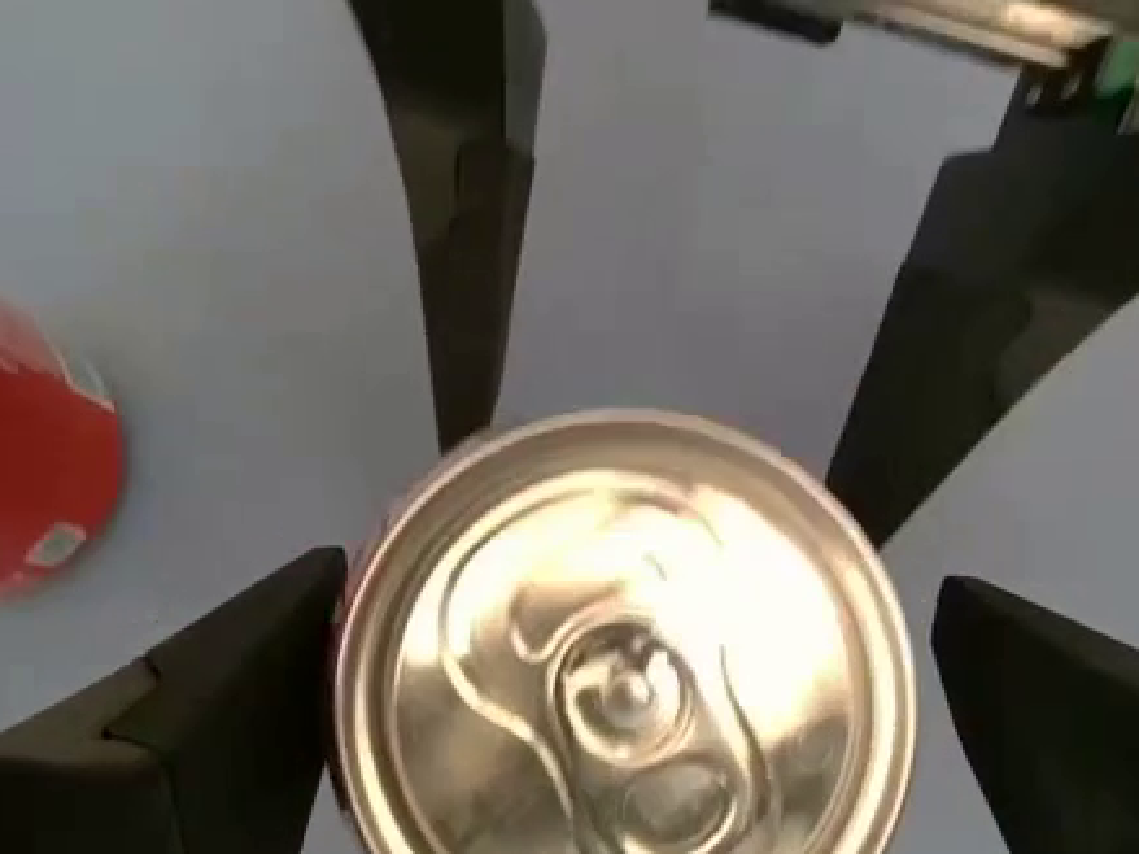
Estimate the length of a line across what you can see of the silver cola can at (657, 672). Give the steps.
Actual size ≈ 5.9 cm
Opposite edges: (335, 672), (911, 672)
Apparent size = 911 − 335 = 576 px
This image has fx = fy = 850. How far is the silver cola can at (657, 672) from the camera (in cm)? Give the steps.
Depth = focal length × actual size ÷ apparent size = 850 × 5.9 ÷ 576 = 8.7 cm
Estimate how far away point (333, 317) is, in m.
0.216
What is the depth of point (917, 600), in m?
0.206
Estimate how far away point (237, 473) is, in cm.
20.6
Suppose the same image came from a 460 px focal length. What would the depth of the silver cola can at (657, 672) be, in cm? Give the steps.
Depth = focal length × actual size ÷ apparent size = 460 × 5.9 ÷ 576 = 4.7 cm
